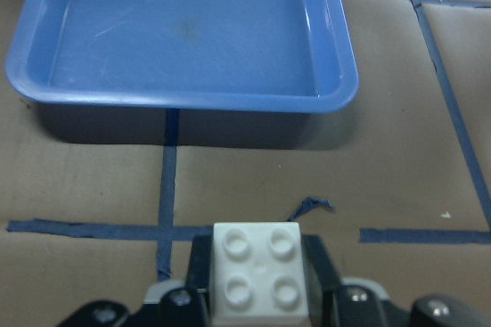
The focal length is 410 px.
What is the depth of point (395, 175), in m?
0.32
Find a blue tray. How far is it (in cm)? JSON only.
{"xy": [180, 4], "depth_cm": 38.9}
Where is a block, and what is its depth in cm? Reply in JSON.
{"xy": [257, 265], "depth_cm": 13.8}
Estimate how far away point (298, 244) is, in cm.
14.4
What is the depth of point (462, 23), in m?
0.41
